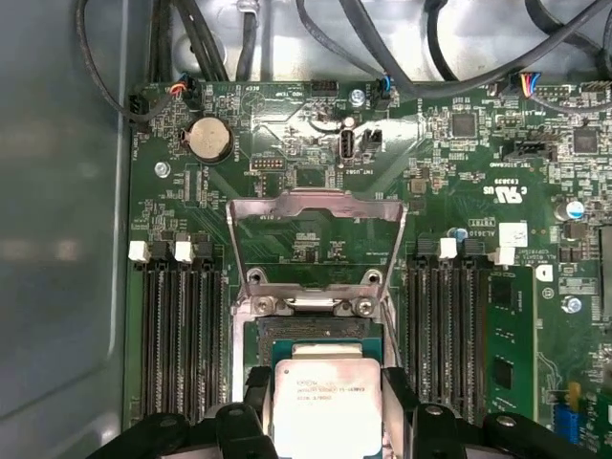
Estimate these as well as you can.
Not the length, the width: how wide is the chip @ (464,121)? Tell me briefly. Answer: About 1.2 centimeters, judging by the image.
